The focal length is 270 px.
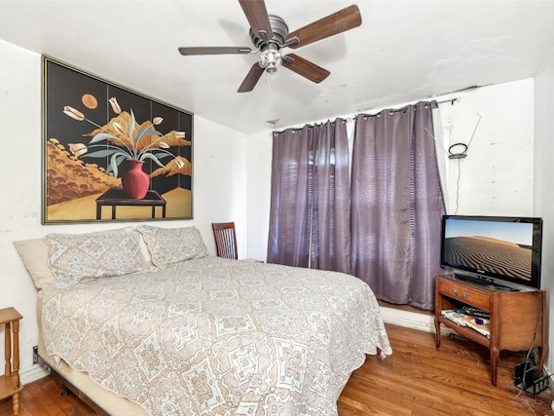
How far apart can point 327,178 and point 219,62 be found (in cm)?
185

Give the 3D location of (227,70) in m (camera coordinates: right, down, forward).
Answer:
(-0.43, -1.18, 2.26)

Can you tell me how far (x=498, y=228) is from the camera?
7.29 ft

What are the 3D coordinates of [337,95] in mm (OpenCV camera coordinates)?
(632, -1180, 2820)

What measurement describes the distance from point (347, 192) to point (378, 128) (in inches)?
32.0

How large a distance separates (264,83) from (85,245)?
206 cm

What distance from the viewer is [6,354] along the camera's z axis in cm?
164

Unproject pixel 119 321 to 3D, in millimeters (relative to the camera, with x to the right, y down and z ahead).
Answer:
(-830, 593, 1370)

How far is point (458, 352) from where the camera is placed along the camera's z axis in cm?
237

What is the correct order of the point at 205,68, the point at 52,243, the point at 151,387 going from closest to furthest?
1. the point at 151,387
2. the point at 52,243
3. the point at 205,68

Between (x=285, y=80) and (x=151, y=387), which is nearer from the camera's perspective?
(x=151, y=387)

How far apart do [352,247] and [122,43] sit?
2962 mm

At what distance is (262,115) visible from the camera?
11.1 ft

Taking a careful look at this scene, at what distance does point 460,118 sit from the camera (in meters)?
2.77

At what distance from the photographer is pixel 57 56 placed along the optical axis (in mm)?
2027

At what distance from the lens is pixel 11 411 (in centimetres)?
162

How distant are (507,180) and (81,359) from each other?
3.65m

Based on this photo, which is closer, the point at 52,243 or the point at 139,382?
the point at 139,382

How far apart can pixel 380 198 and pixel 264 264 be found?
1539 mm

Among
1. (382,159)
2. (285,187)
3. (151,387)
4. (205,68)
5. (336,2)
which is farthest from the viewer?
(285,187)

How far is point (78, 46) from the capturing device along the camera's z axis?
6.27ft

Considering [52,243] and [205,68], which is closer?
[52,243]

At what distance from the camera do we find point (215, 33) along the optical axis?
69.8 inches
